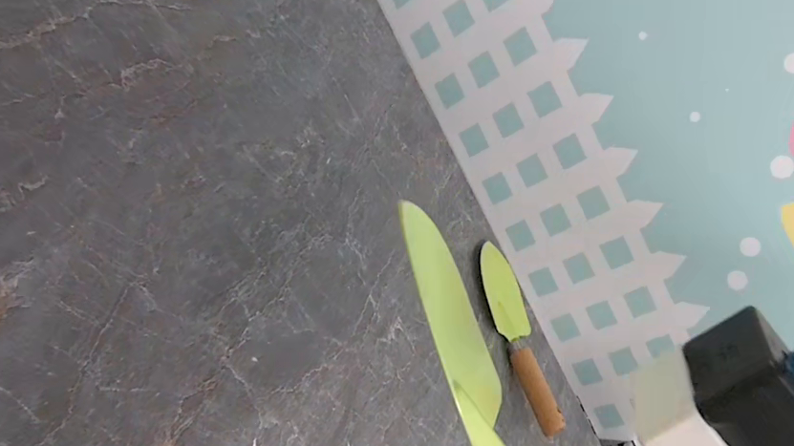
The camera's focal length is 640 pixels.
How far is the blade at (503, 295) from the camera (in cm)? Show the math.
Actual size: about 9.6 cm
Opposite edges: (486, 244), (518, 339)
Size in pixels = sqrt((518 - 486)^2 + (339 - 244)^2) = 100 px
Distance from the camera = focal length * actual size / size in pixels = 640 * 9.6 / 100 = 61.4 cm
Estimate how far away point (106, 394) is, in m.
0.310
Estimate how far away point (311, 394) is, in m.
0.413
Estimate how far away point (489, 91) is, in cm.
72.8
